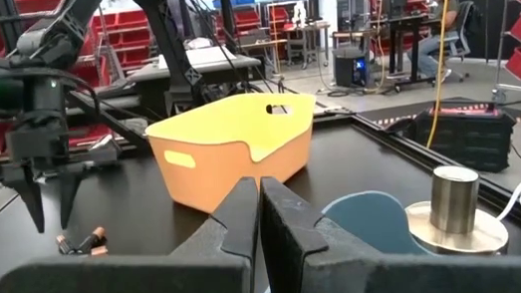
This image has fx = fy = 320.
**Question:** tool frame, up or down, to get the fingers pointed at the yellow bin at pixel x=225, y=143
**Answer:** down

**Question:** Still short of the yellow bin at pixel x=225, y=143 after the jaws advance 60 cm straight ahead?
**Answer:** no

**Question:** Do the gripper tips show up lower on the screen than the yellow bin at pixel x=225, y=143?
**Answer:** yes

